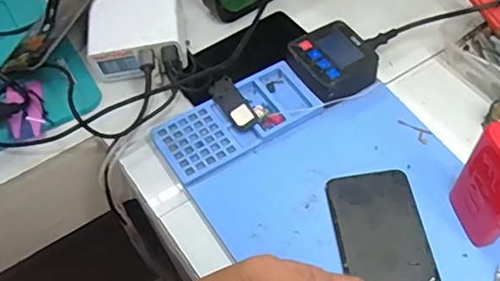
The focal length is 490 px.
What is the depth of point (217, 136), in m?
0.453
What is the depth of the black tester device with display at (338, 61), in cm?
48.0
